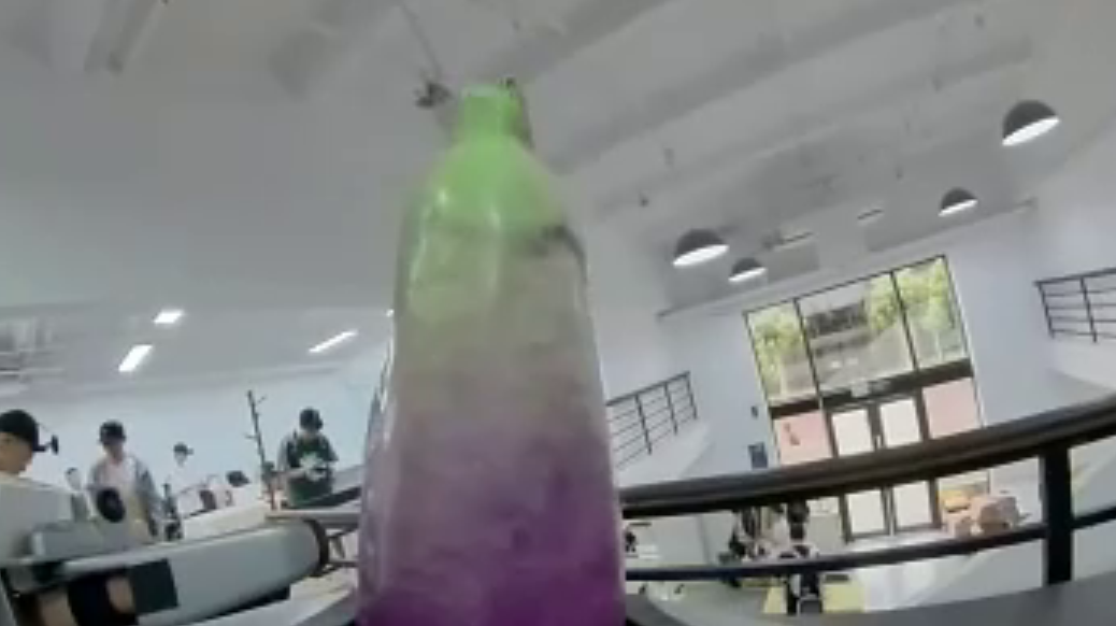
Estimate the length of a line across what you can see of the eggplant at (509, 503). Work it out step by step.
Real span ≈ 4.9 cm
Edges: (362, 503), (617, 503)
Apparent span = 617 - 362 = 255 px
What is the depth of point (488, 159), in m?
0.097
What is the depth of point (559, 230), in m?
0.097
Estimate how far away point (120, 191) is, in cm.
219.1
